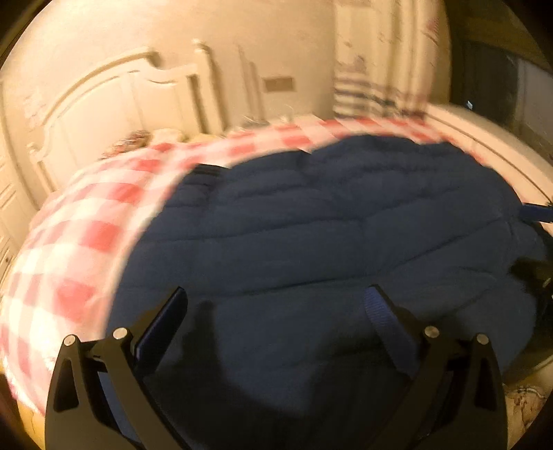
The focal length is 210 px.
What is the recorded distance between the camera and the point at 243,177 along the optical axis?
9.23 inches

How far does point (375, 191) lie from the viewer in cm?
17.7

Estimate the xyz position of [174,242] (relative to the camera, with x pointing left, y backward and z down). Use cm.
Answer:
(8.4, -16.2, 1.2)

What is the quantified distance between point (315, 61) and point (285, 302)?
1.30m

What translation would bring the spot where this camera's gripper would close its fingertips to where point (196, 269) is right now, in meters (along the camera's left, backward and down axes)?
(0.055, -0.011, -0.005)

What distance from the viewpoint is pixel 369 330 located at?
0.10 m

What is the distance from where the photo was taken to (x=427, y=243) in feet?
0.41

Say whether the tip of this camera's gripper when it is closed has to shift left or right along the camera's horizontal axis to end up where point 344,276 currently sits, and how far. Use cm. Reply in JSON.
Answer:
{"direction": "right", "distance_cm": 4.3}

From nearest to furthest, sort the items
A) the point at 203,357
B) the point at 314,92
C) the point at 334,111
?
1. the point at 203,357
2. the point at 334,111
3. the point at 314,92

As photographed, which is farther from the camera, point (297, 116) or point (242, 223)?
point (297, 116)

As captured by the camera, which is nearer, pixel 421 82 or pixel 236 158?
pixel 236 158

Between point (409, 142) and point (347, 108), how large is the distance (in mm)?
783

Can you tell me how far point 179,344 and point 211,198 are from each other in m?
0.16

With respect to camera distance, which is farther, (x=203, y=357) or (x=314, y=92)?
(x=314, y=92)

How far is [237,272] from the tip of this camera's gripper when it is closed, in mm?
26

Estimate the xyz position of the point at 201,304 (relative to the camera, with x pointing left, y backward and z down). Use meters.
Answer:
(0.047, -0.123, 0.048)

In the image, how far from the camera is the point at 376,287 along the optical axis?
3.92 inches

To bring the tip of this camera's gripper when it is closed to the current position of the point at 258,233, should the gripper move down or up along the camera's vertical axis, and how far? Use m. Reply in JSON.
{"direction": "up", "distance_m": 0.031}

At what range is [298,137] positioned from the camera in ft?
1.43

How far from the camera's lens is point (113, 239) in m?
0.24

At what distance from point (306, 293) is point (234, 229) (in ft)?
0.25

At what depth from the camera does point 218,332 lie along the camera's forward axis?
92mm

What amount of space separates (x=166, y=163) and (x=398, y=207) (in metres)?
0.46

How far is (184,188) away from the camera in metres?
0.23

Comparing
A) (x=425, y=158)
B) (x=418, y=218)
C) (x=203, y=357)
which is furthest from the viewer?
(x=425, y=158)

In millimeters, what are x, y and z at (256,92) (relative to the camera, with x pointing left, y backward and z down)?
(108, -1015, -752)

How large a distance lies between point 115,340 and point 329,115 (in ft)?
4.54
